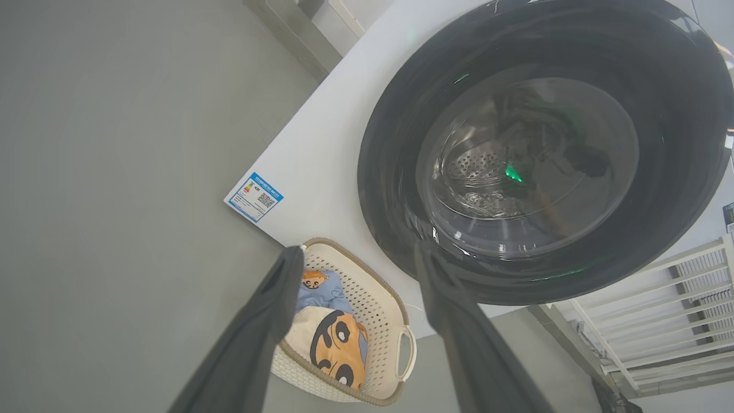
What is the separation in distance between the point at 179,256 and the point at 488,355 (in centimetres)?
50.9

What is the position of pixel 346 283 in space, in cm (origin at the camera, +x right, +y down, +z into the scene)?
(-3.9, 16.9, 58.5)

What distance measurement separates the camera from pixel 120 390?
327 mm

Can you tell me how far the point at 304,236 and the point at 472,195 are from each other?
12.56 inches

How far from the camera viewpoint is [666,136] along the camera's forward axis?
1.124ft

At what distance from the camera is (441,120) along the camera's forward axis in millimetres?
379

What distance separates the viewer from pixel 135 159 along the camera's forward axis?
0.476 meters

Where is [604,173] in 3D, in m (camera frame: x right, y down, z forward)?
(0.352, -0.041, 0.410)

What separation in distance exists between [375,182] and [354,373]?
328 millimetres

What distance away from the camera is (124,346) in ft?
1.150

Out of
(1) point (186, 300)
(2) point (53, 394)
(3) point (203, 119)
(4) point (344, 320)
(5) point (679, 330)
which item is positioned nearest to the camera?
(2) point (53, 394)

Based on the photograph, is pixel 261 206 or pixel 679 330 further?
pixel 679 330

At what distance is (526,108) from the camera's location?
15.10 inches

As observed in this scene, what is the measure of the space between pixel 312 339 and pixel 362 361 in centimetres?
11.3

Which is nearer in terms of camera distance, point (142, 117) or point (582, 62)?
point (582, 62)

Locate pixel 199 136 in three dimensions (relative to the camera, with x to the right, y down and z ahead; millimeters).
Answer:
(-349, -138, 597)

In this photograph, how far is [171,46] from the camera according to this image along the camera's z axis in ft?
2.174

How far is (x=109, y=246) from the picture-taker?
39.1cm

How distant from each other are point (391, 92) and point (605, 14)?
234 millimetres

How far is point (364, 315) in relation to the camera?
0.612m

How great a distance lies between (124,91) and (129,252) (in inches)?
12.71

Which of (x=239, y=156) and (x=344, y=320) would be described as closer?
(x=344, y=320)

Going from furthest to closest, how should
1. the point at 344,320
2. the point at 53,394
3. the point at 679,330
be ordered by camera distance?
the point at 679,330, the point at 344,320, the point at 53,394
